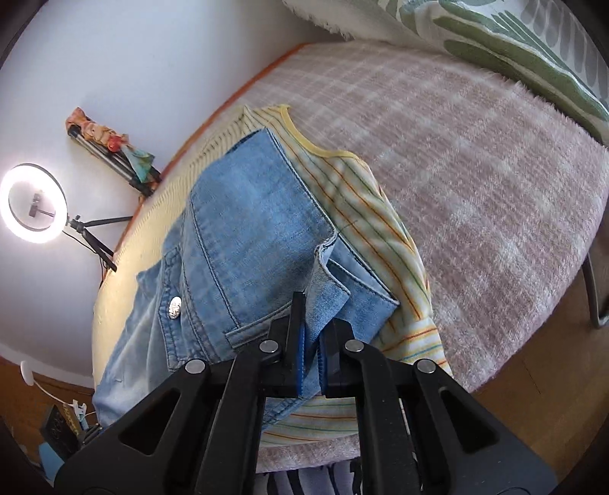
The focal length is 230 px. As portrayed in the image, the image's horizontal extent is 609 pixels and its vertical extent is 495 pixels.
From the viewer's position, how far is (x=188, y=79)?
41.4cm

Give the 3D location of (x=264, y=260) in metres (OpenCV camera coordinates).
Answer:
(-0.025, 0.011, 0.141)

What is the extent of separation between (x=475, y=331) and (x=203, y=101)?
64.7 centimetres

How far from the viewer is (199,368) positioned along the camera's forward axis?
62 mm

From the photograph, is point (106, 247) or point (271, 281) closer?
point (271, 281)

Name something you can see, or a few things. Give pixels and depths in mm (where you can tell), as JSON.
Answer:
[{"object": "pink fuzzy blanket", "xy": [475, 182], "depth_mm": 124}, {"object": "pants", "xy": [247, 236], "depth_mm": 150}, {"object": "metal button", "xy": [174, 306]}, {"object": "tripod", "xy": [32, 204]}]

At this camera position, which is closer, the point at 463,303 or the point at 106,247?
the point at 463,303

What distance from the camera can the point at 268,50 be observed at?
44.2cm

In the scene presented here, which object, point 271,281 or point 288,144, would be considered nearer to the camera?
point 271,281

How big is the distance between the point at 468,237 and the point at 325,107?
211mm

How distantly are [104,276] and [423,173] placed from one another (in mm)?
876

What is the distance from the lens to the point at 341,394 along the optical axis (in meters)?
0.063

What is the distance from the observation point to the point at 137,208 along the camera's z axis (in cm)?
56.0

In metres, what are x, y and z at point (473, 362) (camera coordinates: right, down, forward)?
(0.088, 0.063, 0.089)

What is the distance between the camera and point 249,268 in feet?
0.468

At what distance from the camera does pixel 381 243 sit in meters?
0.138

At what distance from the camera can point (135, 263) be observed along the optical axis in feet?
1.277

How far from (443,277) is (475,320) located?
0.032 m
